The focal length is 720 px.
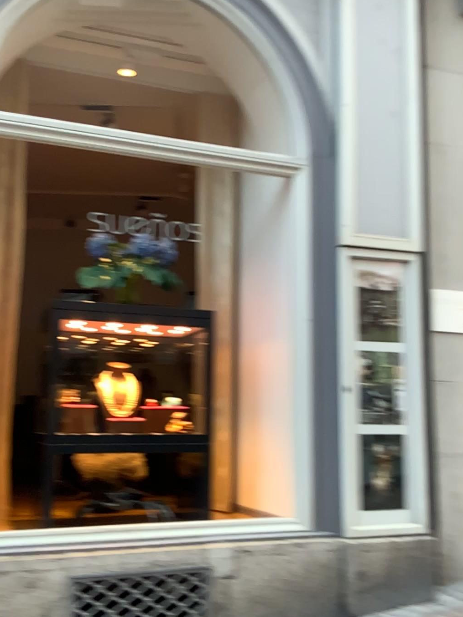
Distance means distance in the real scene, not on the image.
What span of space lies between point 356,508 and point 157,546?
45.2 inches

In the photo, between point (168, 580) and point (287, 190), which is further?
point (287, 190)

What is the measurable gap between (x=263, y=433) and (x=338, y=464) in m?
0.52

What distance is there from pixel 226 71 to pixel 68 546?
9.33ft

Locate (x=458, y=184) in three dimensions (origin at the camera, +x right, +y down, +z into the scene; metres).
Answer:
(1.38, -0.75, 4.38)

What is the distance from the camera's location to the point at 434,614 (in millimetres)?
3678

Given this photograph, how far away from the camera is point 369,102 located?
430cm

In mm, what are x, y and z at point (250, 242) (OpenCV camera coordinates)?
(118, -421, 4609)

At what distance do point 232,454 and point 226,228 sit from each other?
4.71ft

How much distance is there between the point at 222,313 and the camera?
4482mm

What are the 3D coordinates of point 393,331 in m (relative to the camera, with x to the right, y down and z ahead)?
(0.96, 0.13, 4.29)

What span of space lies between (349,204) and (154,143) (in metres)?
1.14

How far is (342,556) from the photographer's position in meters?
3.76

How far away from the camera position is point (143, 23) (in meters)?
4.16

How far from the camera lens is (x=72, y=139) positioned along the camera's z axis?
3.70 m

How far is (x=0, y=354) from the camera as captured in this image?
415 cm

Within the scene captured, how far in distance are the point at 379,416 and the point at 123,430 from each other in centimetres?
149

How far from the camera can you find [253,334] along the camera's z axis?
4.44 meters

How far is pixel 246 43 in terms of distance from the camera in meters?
4.15
